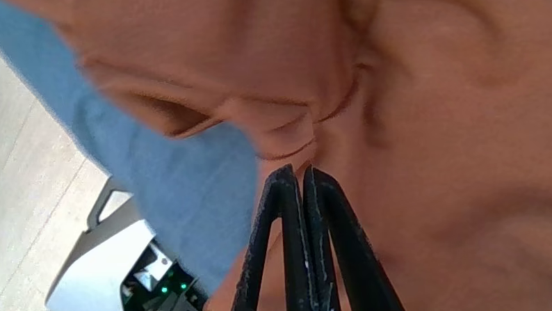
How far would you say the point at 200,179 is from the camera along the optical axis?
8.88 inches

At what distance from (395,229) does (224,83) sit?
0.098 meters

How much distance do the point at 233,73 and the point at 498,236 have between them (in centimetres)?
12.4

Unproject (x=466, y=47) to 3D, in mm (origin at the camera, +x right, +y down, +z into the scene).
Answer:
(71, -40, 172)

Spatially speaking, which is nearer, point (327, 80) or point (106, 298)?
point (327, 80)

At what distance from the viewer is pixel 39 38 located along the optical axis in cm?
27.5

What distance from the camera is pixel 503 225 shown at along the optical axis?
0.592ft

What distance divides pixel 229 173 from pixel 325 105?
0.060m

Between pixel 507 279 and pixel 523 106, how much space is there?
0.227 feet

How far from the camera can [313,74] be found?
0.174m

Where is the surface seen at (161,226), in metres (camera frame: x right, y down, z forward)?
(-0.067, 0.042, 0.258)

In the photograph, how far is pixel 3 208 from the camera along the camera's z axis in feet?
4.206

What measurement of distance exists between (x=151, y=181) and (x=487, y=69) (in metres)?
0.174

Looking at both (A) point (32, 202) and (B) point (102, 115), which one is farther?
(A) point (32, 202)

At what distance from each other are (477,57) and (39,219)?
4.270 feet

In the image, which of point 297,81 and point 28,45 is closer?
point 297,81

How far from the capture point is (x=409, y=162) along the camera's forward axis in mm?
190

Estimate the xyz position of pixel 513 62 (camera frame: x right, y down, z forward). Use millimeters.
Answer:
(88, -34, 170)

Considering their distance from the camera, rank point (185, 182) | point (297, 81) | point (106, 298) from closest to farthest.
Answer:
point (297, 81) → point (185, 182) → point (106, 298)

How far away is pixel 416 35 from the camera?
175mm

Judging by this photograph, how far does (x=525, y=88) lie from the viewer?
6.75 inches

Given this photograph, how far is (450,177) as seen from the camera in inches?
7.35

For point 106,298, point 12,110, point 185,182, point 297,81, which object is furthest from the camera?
point 12,110
